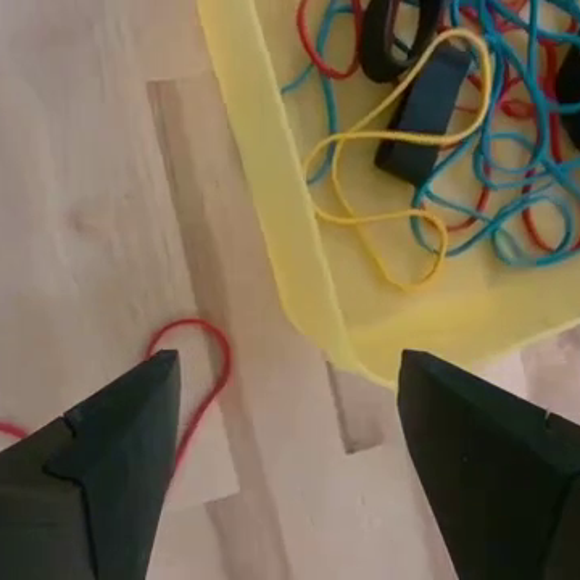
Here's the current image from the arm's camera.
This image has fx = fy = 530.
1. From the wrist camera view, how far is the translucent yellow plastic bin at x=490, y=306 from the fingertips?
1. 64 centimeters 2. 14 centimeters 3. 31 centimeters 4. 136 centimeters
2
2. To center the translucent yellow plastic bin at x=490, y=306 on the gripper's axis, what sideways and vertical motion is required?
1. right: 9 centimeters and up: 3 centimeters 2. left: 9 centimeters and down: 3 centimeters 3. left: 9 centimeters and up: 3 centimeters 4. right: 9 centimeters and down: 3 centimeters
4
